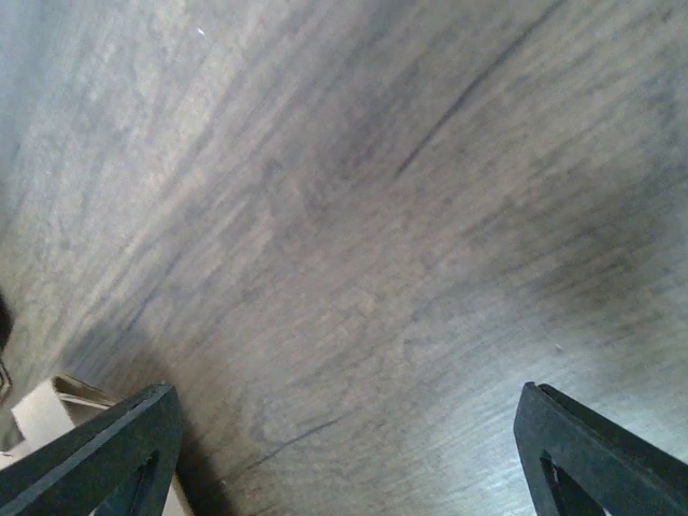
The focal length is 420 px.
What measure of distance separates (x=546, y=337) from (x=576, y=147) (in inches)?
2.13

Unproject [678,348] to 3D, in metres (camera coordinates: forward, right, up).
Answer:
(0.106, 0.086, -0.023)

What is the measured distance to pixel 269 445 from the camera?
7.65 inches

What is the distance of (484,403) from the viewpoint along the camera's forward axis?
5.36 inches

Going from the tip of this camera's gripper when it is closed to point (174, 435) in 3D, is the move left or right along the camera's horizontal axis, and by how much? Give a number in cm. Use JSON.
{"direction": "left", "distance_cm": 3.9}

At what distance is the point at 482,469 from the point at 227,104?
17.0 centimetres

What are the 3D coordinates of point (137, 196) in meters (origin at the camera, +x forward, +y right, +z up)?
(0.220, -0.108, 0.033)

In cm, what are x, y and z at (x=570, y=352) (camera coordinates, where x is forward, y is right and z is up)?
(12.0, 6.6, -2.7)

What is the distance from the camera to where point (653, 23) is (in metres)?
0.099

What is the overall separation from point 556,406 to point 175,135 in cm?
18.8

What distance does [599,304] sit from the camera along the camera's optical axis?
114mm

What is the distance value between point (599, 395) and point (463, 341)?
40mm

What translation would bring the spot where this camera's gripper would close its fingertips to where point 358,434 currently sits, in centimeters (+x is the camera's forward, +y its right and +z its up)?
(7.0, 0.5, -3.6)

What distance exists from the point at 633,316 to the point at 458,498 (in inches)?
3.39

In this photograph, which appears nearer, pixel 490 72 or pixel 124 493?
pixel 124 493

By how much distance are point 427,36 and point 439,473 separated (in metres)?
0.147

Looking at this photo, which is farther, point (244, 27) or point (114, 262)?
point (114, 262)

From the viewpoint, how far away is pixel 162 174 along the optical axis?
0.675 feet

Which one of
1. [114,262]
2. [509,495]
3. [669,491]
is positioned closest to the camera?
[669,491]

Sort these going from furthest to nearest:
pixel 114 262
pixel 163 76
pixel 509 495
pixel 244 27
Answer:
1. pixel 114 262
2. pixel 163 76
3. pixel 244 27
4. pixel 509 495

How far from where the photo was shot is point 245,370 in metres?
0.195

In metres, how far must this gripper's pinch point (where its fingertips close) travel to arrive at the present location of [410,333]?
0.057

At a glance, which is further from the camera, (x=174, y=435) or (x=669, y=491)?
(x=174, y=435)

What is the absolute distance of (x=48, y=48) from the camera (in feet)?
0.802

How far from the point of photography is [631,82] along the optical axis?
0.103 metres

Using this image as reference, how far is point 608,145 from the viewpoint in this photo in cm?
10.8

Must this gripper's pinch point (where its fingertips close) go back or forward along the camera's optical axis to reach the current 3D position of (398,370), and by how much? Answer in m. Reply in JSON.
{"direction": "forward", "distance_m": 0.056}
